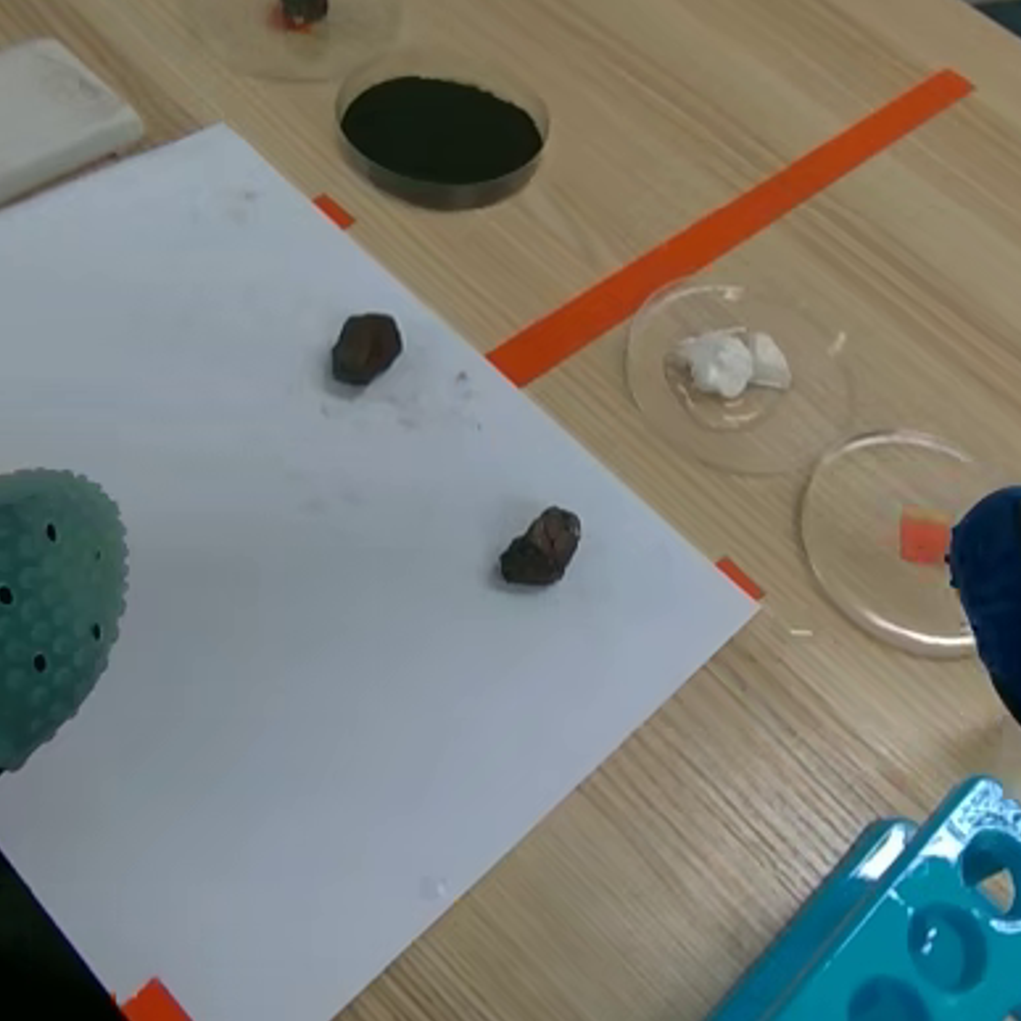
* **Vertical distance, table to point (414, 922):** 0.0 cm
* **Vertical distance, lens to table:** 30.3 cm
